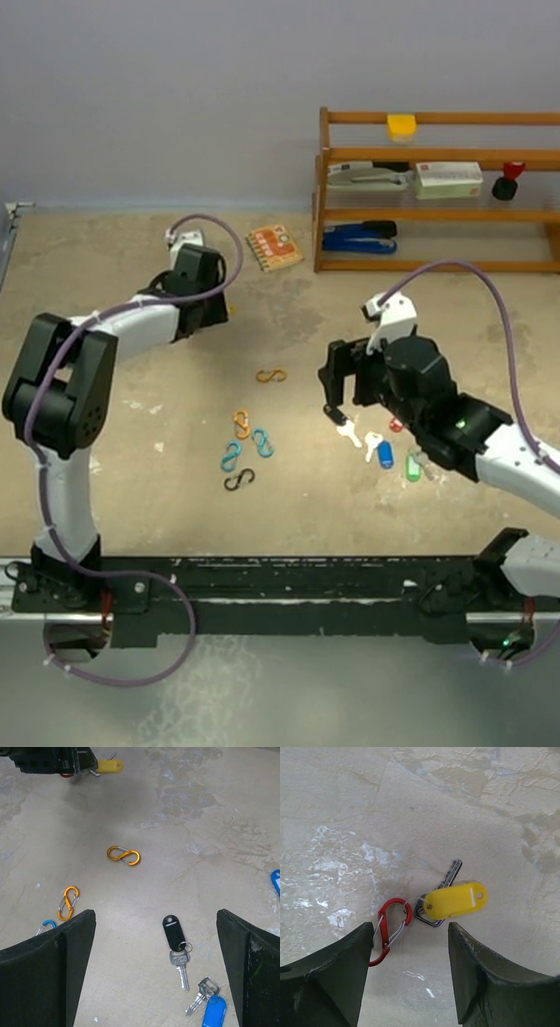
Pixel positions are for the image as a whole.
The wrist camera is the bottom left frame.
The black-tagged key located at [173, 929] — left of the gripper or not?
Nope
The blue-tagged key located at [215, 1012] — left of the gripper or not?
Nope
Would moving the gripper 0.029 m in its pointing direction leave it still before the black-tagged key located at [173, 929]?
Yep
